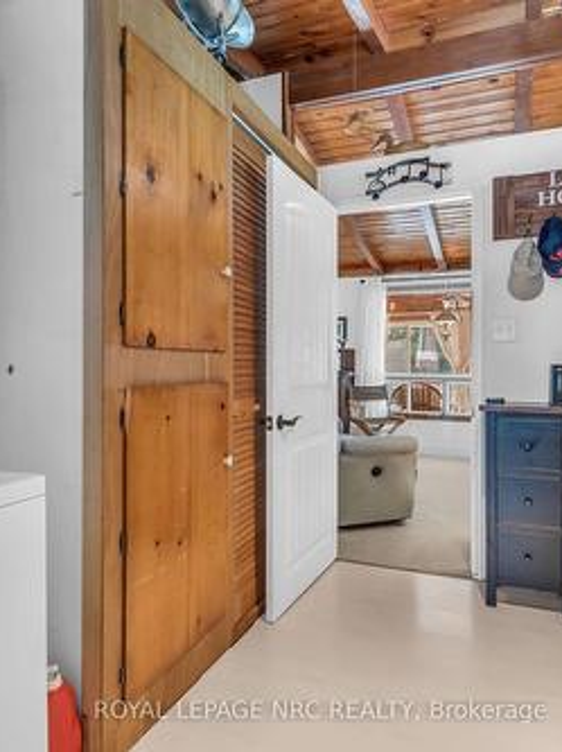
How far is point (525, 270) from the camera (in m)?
2.88
